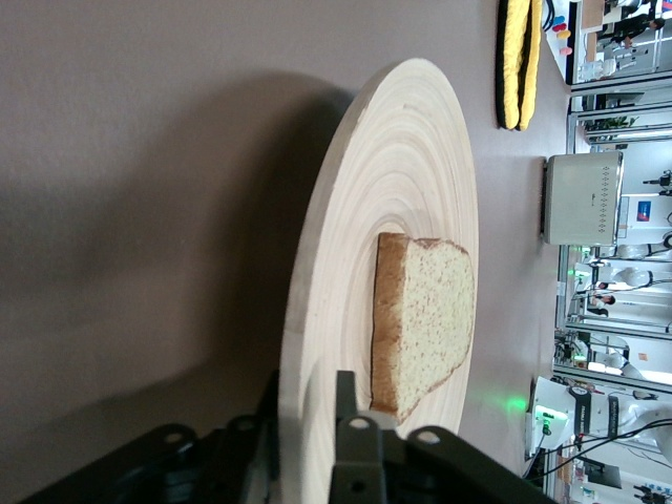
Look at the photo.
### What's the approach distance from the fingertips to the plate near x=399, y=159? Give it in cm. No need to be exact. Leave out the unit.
8

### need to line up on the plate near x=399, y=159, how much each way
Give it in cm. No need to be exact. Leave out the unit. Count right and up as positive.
[+4, +11]

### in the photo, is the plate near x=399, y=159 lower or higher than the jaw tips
higher

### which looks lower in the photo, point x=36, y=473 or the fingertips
point x=36, y=473

